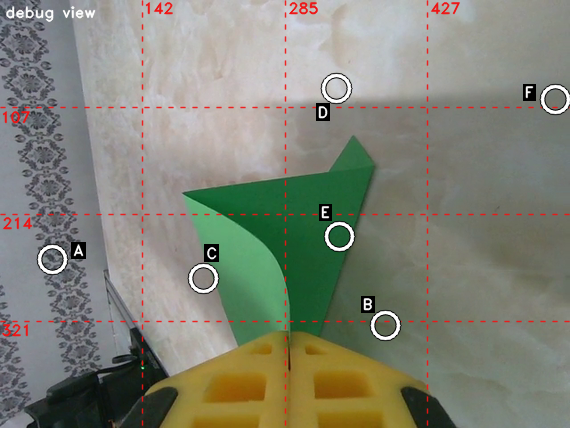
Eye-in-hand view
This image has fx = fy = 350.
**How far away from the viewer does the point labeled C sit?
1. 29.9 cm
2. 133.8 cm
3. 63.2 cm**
1

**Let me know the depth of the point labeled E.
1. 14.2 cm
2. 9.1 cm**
1

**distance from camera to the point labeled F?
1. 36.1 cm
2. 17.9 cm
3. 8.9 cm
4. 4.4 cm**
3

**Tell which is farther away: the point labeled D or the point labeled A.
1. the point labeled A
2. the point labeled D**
1

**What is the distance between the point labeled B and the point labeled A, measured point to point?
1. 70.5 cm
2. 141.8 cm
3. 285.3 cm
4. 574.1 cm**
1

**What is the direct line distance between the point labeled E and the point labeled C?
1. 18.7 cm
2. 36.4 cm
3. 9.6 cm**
1

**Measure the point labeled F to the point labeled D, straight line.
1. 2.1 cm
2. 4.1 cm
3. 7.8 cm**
3

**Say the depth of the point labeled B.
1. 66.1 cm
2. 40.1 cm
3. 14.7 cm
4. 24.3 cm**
3

